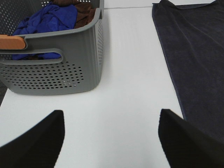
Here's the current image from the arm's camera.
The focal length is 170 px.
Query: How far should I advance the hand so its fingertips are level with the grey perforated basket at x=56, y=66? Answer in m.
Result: Approximately 0.227 m.
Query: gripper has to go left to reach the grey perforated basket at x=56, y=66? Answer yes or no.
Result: yes
